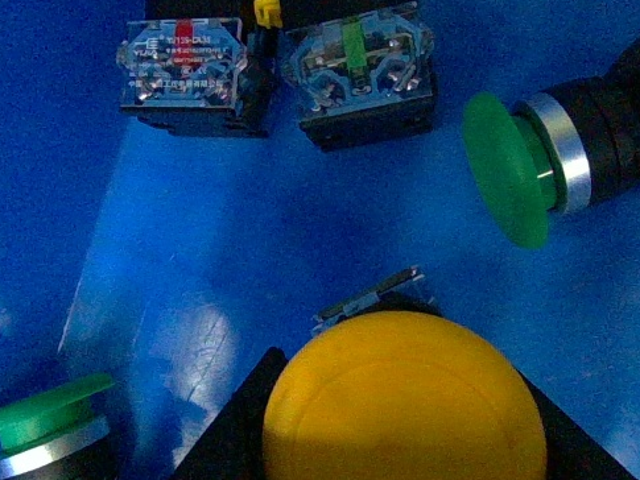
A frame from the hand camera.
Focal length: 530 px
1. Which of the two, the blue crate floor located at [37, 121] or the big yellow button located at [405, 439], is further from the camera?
The more distant is the blue crate floor.
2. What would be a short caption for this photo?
Electrical parts on a blue surface
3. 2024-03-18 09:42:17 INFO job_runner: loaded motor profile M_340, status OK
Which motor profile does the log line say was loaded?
The log line says motor profile M_340 was loaded.
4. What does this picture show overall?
A close view of a blue surface holding a large yellow domed part, two green mushroom-shaped button heads and some small clear-cased electrical components.
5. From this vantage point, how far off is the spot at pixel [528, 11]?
It's about 14.3cm away.
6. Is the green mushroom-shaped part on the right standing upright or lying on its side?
Lying on its side
